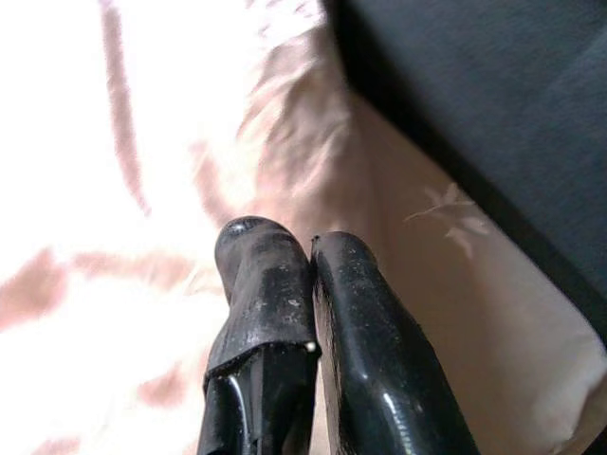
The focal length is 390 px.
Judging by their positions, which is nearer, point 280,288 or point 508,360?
point 280,288

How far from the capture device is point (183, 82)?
0.255 meters

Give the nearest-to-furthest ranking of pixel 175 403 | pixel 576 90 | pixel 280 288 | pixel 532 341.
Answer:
pixel 280 288
pixel 175 403
pixel 576 90
pixel 532 341

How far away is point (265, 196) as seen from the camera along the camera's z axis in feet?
0.678

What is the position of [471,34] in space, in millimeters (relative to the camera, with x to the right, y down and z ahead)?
(128, -139, 272)

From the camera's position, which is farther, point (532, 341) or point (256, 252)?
point (532, 341)

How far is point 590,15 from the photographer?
0.670 feet

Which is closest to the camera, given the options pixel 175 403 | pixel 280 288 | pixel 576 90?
pixel 280 288

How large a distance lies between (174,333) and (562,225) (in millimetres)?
281

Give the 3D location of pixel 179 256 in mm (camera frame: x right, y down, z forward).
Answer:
(-57, 15, 184)

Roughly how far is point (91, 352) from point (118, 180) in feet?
0.324

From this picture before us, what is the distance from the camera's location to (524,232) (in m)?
0.315

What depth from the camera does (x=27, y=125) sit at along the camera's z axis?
254mm

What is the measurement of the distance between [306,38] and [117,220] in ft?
0.600

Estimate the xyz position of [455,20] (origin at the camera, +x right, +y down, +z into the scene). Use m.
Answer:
(0.119, -0.153, 0.279)

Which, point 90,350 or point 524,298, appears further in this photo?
point 524,298

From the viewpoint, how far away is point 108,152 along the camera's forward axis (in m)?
0.232

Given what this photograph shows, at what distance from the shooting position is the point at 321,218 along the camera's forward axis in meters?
0.210

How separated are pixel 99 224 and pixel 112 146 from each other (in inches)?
2.29

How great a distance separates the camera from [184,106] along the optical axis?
0.801ft

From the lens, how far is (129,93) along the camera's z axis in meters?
0.257

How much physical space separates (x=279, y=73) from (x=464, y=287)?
218 millimetres

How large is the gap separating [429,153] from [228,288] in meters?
0.331
